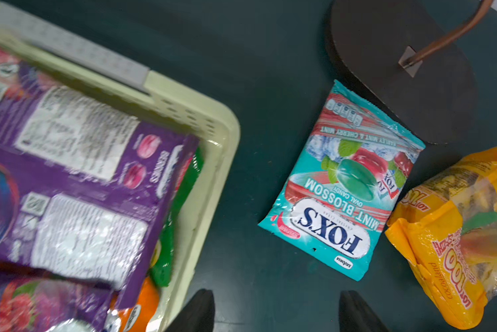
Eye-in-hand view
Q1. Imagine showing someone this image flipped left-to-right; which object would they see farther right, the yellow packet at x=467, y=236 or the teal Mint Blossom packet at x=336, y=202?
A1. The teal Mint Blossom packet

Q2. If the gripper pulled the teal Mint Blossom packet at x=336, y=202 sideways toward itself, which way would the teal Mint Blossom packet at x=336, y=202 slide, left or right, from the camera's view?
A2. Left

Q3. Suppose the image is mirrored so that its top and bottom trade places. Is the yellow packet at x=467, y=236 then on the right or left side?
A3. Right

